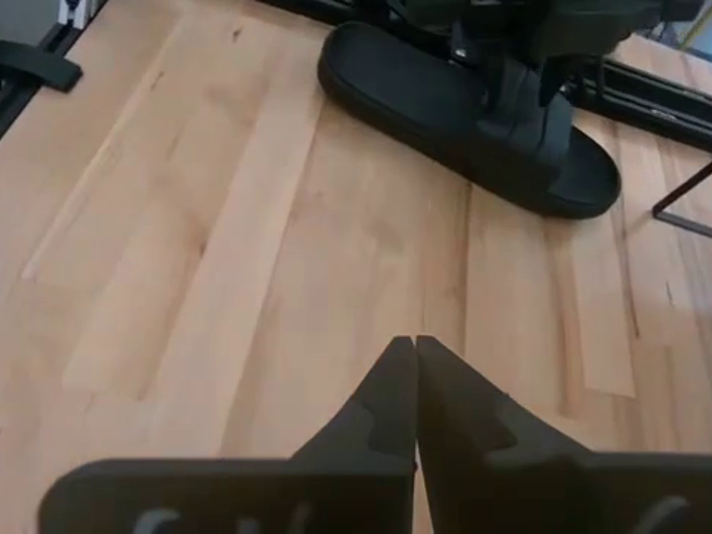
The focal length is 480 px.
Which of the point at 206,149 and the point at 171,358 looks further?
the point at 206,149

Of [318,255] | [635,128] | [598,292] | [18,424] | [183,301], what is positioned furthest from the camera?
[635,128]

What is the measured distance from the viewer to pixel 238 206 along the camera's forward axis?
0.343 meters

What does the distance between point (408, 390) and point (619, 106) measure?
20.61 inches

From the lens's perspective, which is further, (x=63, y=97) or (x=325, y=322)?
(x=63, y=97)

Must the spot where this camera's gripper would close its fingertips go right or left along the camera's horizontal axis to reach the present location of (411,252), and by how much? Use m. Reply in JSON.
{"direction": "right", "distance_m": 0.028}

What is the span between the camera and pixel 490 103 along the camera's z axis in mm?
366

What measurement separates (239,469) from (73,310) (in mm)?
294

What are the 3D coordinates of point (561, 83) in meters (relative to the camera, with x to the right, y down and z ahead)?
(0.152, -0.136, 0.351)

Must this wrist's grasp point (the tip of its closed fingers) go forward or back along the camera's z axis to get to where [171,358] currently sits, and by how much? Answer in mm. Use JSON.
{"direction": "forward", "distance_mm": 174}

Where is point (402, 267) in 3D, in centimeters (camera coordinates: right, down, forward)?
(3.4, 0.1, 35.0)

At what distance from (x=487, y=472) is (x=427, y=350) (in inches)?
1.59

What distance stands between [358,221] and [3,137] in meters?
0.248

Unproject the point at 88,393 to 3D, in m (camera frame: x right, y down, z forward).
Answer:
(-0.146, 0.069, 0.264)

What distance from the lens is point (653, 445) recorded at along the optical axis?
324 mm

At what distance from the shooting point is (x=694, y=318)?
1.282 feet

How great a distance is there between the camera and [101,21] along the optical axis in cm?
40.2

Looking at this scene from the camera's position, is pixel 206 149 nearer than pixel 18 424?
No

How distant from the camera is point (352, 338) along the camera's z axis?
31.3 cm

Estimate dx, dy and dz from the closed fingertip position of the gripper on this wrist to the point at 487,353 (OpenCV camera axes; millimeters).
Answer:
(78, 41, 222)

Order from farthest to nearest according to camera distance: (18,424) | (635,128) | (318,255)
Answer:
1. (635,128)
2. (318,255)
3. (18,424)

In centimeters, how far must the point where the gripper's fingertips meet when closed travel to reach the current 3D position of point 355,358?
20.3

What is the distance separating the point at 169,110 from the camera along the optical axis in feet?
1.221

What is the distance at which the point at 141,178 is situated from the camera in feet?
1.106

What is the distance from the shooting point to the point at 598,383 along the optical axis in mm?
339

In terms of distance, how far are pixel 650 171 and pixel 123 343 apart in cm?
49.3

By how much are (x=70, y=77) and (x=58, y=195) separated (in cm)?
10.3
